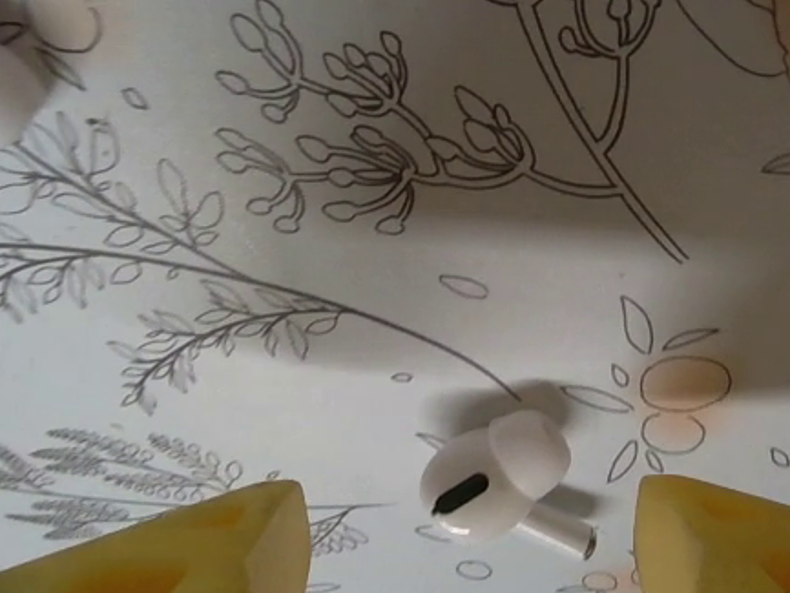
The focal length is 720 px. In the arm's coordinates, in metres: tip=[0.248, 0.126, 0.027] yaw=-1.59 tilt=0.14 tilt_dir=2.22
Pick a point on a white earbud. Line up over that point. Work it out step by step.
White earbud: pixel (488, 478)
Going straight down, the gripper lands at: (479, 448)
Error right in the image ~ 0.002 m
Error up in the image ~ -0.004 m
Image right, in the arm's axes = (cos(yaw), sin(yaw)) = (cos(-1.59), sin(-1.59)) = (-0.019, -1.000)
Image up, in the arm's axes = (-sin(yaw), cos(yaw)) = (1.000, -0.019)
Move = error right * image right + error up * image up = 0.002 * (-0.019, -1.000) + (-0.004) * (1.000, -0.019) = (-0.004, -0.002) m
Target = tip + move = (0.248, 0.126) + (-0.004, -0.002) = (0.244, 0.124) m
Distance to move = sqrt((-0.004)**2 + (-0.002)**2) = 0.004 m
Lined up before moving (within 0.02 m)? 0.004 < 0.02, so yes
